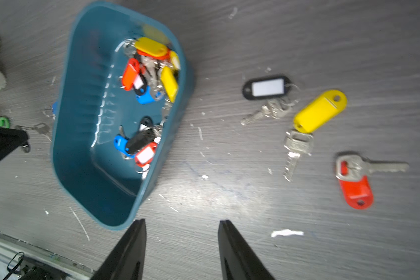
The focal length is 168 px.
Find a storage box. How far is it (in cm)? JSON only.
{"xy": [78, 116], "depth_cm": 25.6}
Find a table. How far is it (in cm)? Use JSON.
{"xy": [290, 20], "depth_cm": 17.2}
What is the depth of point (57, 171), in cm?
24.9
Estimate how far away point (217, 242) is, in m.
0.240
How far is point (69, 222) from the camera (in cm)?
38.9
